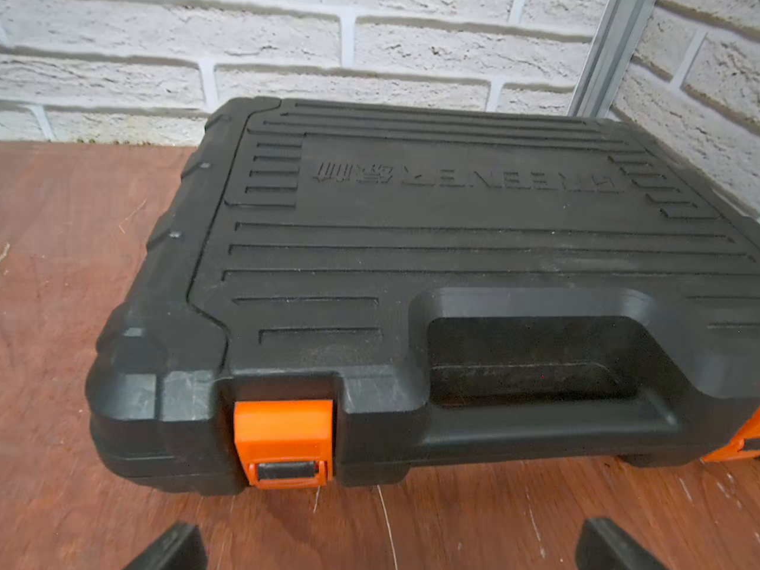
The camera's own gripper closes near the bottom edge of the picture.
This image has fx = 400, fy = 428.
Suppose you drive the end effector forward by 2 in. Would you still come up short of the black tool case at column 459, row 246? Yes.
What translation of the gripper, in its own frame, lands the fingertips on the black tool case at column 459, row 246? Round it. 3 cm right, 3 cm up, 13 cm forward.
